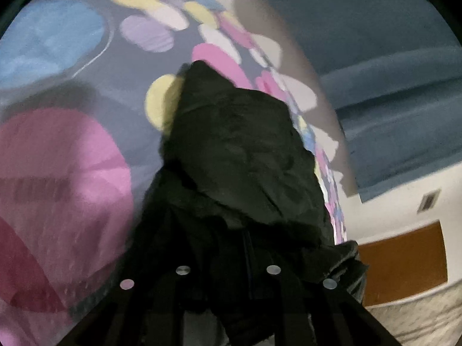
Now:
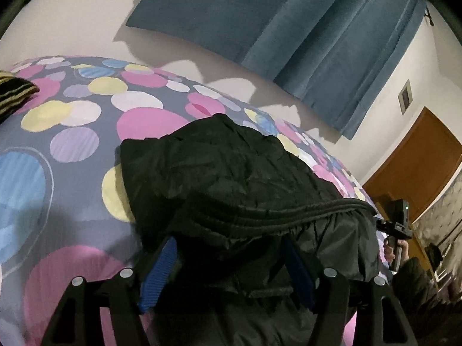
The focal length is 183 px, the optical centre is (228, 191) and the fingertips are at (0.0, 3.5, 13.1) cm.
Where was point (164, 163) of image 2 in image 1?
[227, 104]
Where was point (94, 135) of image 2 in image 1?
[170, 40]
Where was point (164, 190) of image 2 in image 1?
[218, 124]
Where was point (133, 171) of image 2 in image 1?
[197, 88]
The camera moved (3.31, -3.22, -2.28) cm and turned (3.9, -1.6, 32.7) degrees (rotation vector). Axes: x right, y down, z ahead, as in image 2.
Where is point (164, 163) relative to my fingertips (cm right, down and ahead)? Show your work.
In image 1: (227, 104)
Lens distortion: too large to triangulate
Estimated depth ≈ 20.5 cm
Right of the camera ≈ -7.5 cm
Down from the camera ≈ -3.2 cm
From the fingertips = (right, down, depth) - fingertips = (-7.5, -3.2, 20.5) - (0.0, 3.5, 13.1) = (-7.5, -6.7, 7.4) cm
If I closed now, would that point be between the fingertips? no
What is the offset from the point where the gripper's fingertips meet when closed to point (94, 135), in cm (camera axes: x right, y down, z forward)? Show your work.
In image 1: (170, 40)
Lens distortion: too large to triangulate
Estimated depth ≈ 20.2 cm
Right of the camera ≈ -19.2 cm
Down from the camera ≈ -7.9 cm
From the fingertips = (right, down, depth) - fingertips = (-19.2, -7.9, 20.2) - (0.0, 3.5, 13.1) = (-19.2, -11.4, 7.1) cm
If I closed now, would that point be between the fingertips? no
